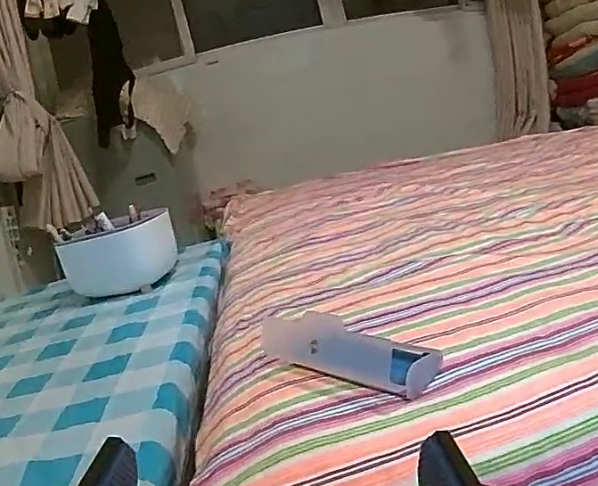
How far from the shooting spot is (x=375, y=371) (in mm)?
404

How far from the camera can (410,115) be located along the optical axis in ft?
9.397

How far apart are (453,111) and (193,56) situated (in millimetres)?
1410

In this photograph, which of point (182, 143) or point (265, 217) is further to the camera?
point (182, 143)

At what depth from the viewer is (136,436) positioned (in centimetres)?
43.8

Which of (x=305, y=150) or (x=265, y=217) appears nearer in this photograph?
(x=265, y=217)

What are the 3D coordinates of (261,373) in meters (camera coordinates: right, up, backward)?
(-0.035, -0.123, -0.508)

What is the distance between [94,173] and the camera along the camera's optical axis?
2.166 meters

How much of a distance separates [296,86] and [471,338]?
8.198ft

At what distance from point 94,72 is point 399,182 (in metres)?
1.302

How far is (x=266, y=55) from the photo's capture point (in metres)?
2.751

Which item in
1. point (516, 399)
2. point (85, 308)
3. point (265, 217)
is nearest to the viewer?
point (516, 399)

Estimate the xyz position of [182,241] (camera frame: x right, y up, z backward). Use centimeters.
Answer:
(-50.2, 1.1, -233.2)

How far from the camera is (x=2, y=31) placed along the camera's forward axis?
165.1 centimetres

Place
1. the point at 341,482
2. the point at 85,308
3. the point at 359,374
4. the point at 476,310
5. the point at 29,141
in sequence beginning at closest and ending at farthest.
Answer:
the point at 341,482, the point at 359,374, the point at 476,310, the point at 85,308, the point at 29,141

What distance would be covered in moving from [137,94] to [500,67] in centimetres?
189.3

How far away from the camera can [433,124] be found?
288.1 centimetres

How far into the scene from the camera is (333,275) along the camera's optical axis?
742 millimetres

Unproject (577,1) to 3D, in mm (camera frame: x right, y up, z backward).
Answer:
(1347, 1201, -2231)

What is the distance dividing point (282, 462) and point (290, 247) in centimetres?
60.7

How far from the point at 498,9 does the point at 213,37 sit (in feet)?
5.015

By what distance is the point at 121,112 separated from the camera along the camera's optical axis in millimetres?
2015

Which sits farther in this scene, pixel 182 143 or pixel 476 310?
pixel 182 143
